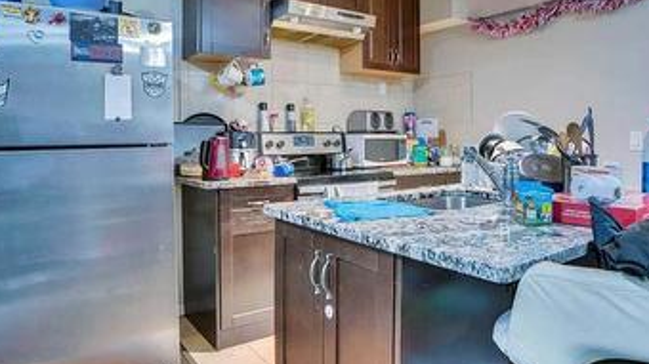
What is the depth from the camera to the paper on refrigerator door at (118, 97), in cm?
203.9
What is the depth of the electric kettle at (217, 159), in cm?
263.4
